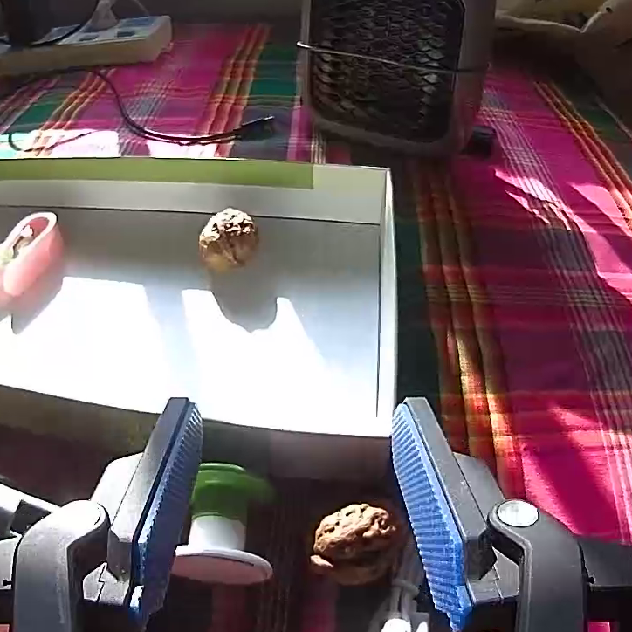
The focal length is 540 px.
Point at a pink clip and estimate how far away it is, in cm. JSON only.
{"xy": [24, 250], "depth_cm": 24.3}
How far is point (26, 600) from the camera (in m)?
0.056
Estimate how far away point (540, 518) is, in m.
0.073
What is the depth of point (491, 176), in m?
0.318
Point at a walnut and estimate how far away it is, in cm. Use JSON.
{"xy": [229, 239], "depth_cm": 24.0}
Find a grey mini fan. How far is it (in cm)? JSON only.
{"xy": [397, 37], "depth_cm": 27.9}
